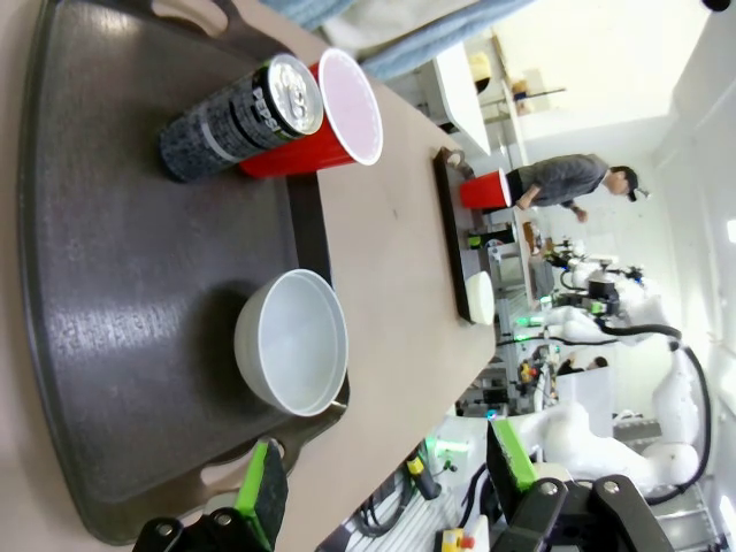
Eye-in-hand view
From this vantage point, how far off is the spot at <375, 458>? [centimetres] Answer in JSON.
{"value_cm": 46}
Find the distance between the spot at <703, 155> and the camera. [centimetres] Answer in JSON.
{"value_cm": 249}
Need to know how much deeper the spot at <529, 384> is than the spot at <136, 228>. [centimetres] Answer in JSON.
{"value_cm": 212}
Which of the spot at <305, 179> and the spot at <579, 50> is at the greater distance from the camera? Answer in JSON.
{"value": "spot at <579, 50>"}
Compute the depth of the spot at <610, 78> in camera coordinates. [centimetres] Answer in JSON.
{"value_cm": 312}
